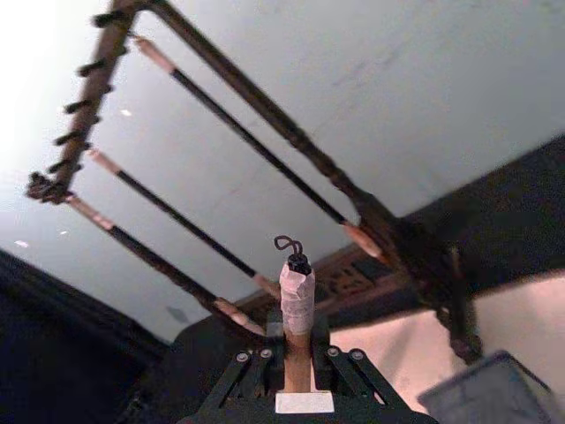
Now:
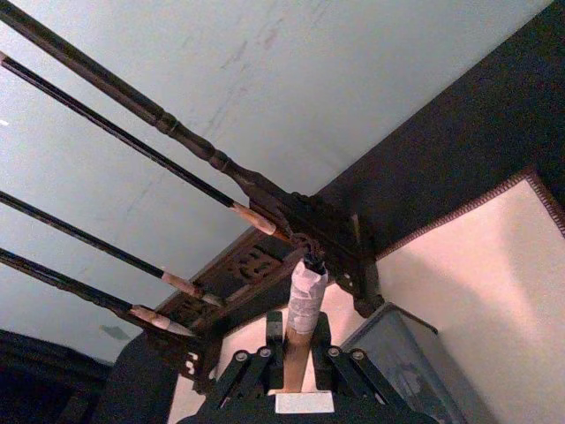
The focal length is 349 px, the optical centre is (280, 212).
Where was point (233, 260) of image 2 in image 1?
[325, 272]
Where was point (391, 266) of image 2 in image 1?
[493, 308]
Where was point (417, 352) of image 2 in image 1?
[538, 412]
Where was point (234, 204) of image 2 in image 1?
[344, 221]
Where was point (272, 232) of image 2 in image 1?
[376, 254]
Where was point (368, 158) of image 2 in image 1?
[470, 190]
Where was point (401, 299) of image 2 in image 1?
[503, 347]
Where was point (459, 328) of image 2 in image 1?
out of view
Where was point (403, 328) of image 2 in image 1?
[520, 381]
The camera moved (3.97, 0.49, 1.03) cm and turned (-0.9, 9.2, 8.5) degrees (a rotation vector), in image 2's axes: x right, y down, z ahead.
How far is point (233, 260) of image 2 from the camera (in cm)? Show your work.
In image 1: (325, 272)
Lens distortion: small
Without the rotation = (325, 272) rotated by (0.9, -9.2, -8.5) degrees = (277, 263)
Parallax in x = 277 - 233 = 44 px
Pixels from centre = 277 - 280 = -3 px
Depth = (focal length · move right - pixels from centre · move ahead) / parallax = (349 · 3.97 - (-3) · 1.03) / 44 = (1385.53 - (-3.09)) / 44 = 1388.62 / 44 = 31.6 cm
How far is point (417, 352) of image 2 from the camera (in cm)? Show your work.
In image 1: (538, 412)
Lens distortion: small
Without the rotation = (538, 412) rotated by (0.9, -9.2, -8.5) degrees = (481, 353)
Parallax in x = 481 - 417 = 64 px
Pixels from centre = 481 - 280 = 201 px
Depth = (focal length · move right - pixels from centre · move ahead) / parallax = (349 · 3.97 - 201 · 1.03) / 64 = (1385.53 - 207.03) / 64 = 1178.5 / 64 = 18.4 cm
